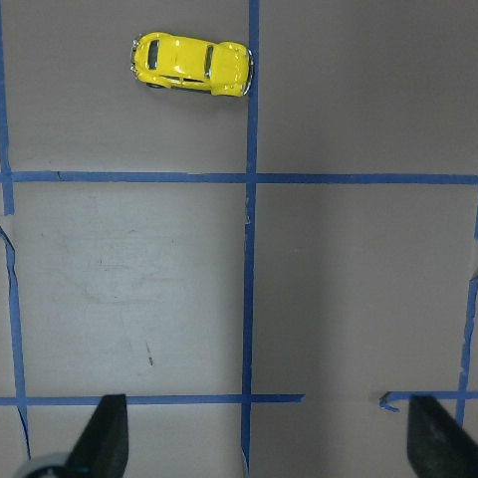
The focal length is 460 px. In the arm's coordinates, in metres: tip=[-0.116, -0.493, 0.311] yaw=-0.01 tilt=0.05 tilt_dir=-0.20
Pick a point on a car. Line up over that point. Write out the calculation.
Car: pixel (167, 60)
Going straight down, the gripper lands at: (227, 258)
Error right in the image ~ -0.051 m
Error up in the image ~ 0.188 m
Image right, in the arm's axes = (cos(yaw), sin(yaw)) = (cos(-0.01), sin(-0.01)) = (1.000, -0.010)
Image up, in the arm's axes = (-sin(yaw), cos(yaw)) = (0.010, 1.000)
Move = error right * image right + error up * image up = -0.051 * (1.000, -0.010) + 0.188 * (0.010, 1.000) = (-0.049, 0.189) m
New position = tip + move = (-0.116, -0.493) + (-0.049, 0.189) = (-0.165, -0.304) m
Length of the move = sqrt((-0.049)**2 + 0.189**2) = 0.195 m
Lined up already (within 0.02 m)? 0.195 >= 0.02, so no
